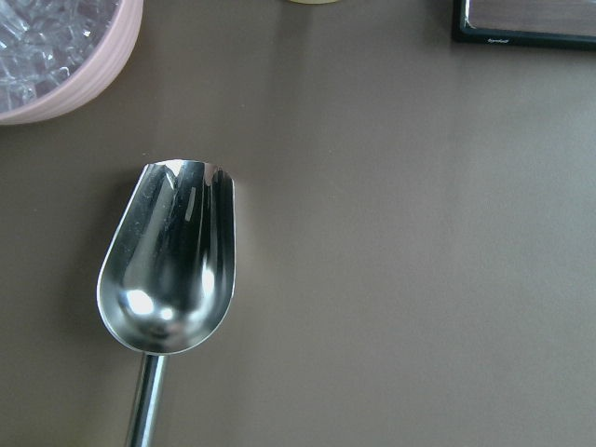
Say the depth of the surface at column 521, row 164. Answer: 34.6 centimeters
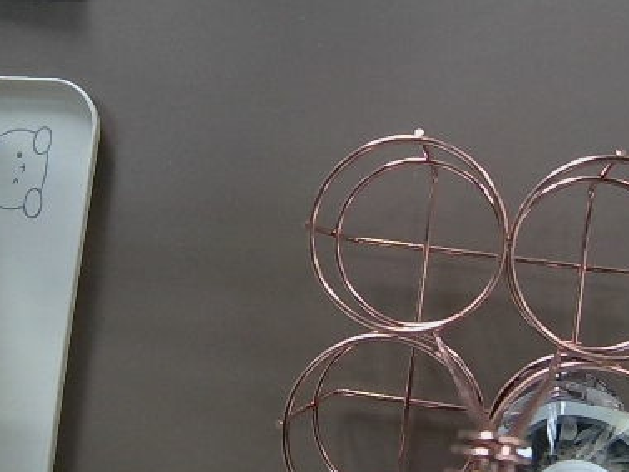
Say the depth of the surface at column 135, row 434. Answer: 47.3 centimeters
